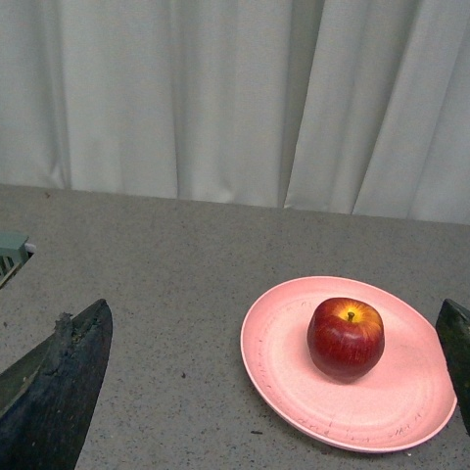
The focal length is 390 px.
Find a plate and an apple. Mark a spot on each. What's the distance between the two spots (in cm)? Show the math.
Plate: at (399, 405), depth ≈ 38.8 cm
Apple: at (345, 332), depth ≈ 37.2 cm
Difference across the image ≈ 9.8 cm
Depth difference = 38.8 - 37.2 = 1.6 cm
Straight-line distance = √(difference across the image² + depth difference²) = √(9.8² + 1.6²) = 9.9 cm
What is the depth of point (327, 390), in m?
0.399
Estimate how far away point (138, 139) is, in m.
0.693
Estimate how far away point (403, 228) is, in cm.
69.4
